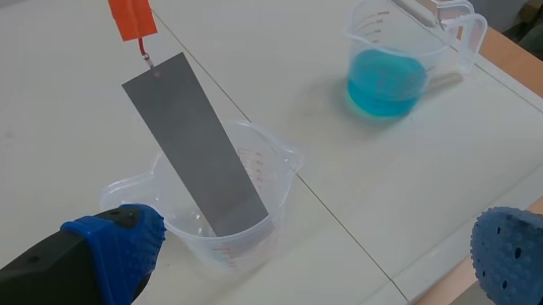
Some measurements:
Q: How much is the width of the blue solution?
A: Approximately 0.072 meters.
